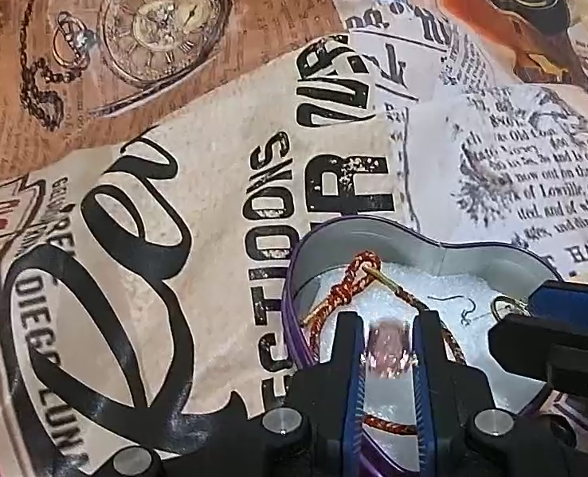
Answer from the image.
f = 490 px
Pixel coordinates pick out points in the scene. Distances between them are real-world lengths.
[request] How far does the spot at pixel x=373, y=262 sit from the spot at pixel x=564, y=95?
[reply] About 20.8 cm, straight-line.
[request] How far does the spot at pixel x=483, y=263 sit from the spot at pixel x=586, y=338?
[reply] About 7.0 cm, straight-line.
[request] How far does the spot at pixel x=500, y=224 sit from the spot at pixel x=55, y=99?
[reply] About 36.9 cm, straight-line.
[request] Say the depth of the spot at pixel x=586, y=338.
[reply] 10.6 cm, roughly.
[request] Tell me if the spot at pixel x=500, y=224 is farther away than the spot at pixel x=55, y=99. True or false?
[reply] False
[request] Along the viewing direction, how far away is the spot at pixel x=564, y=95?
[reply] About 27.8 cm from the camera.
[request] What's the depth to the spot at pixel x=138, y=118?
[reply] The spot at pixel x=138, y=118 sits about 37.7 cm away.
